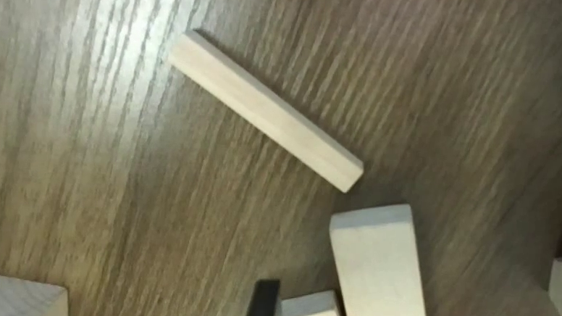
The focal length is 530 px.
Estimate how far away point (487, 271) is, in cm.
19.6
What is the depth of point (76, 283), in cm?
20.6
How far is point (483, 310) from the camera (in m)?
0.20
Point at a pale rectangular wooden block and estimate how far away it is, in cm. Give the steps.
Pixel: (196, 56)
Endpoints: (177, 43), (355, 181)
Span in pixels = √((355 - 177)² + (181 - 43)²) = 225 px
Physical span ≈ 6.8 cm
Depth = focal length × physical span / span in pixels = 530 × 6.8 / 225 = 16.0 cm
